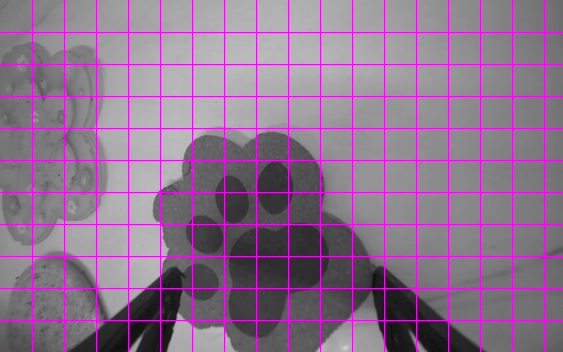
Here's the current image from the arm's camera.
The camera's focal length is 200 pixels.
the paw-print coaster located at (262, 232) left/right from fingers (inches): left: 0.2
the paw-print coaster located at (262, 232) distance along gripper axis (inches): 0.8
